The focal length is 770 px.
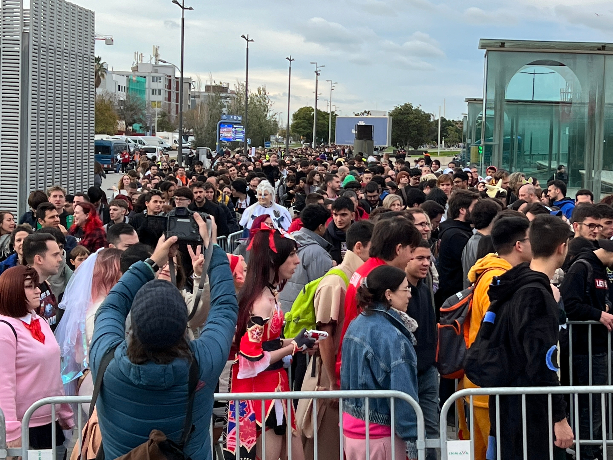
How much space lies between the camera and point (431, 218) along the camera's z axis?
940cm

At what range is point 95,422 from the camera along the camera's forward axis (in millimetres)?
3923

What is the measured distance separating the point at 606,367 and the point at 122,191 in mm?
14123

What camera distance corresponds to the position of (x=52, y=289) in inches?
284

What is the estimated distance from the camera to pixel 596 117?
18.9 metres

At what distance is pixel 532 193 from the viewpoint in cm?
1089

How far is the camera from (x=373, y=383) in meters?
4.41

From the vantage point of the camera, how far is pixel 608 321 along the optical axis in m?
5.98

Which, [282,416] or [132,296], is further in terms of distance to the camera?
[282,416]

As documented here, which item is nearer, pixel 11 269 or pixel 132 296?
pixel 132 296

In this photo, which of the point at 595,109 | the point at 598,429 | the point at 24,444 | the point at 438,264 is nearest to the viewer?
the point at 24,444

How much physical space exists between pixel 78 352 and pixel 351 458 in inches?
80.6

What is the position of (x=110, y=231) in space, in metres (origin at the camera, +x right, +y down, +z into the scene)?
(-1.76, 0.02, 6.97)

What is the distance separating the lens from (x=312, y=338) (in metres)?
4.75

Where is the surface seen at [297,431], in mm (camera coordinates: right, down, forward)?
(-58, 1268, 4849)

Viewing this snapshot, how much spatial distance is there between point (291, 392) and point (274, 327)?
566 mm

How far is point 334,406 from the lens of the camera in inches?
190

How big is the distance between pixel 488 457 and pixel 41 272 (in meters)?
3.87

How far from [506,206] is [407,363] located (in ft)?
29.3

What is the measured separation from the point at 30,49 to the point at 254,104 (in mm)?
59958

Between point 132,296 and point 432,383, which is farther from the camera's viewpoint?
point 432,383

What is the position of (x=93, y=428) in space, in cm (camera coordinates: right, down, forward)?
(-108, 101, 394)

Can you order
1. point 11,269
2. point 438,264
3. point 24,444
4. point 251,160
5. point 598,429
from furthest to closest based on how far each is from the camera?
point 251,160
point 438,264
point 598,429
point 11,269
point 24,444
